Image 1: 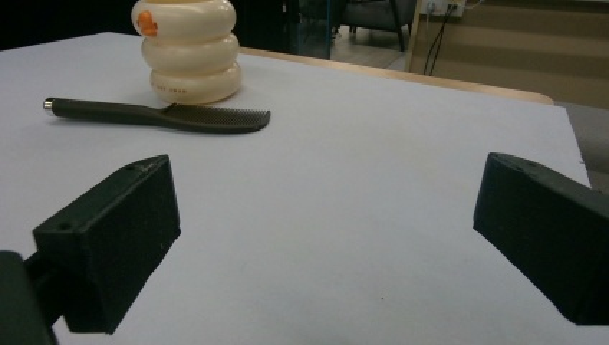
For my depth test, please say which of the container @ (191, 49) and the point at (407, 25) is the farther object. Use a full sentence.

Of the container @ (191, 49) and the point at (407, 25), the camera is farther from the point at (407, 25).

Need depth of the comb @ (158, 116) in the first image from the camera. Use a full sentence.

The camera depth at the comb @ (158, 116) in the first image is 0.300 m.

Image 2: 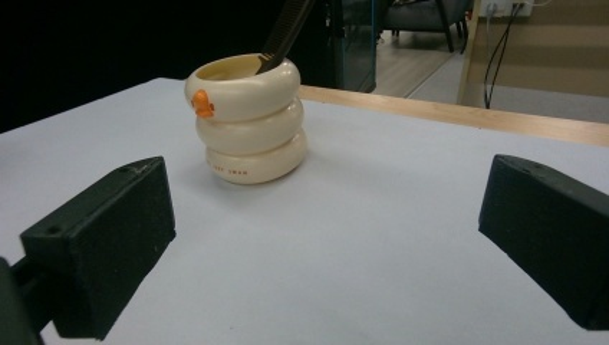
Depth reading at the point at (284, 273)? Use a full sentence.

As far as I can tell, the point at (284, 273) is 0.209 m from the camera.

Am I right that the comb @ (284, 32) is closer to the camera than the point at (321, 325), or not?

No

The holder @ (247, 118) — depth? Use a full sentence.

Looking through the camera, the holder @ (247, 118) is about 0.256 m away.

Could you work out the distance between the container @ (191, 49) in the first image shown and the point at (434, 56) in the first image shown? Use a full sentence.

In the real scene, the container @ (191, 49) in the first image shown and the point at (434, 56) in the first image shown are separated by 1.367 m, point to point.

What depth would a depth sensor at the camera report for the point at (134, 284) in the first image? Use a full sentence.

The range from the camera to the point at (134, 284) in the first image is 0.071 m.

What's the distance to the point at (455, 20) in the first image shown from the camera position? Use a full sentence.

From where the picture was taken, the point at (455, 20) in the first image shown is about 1.301 m away.

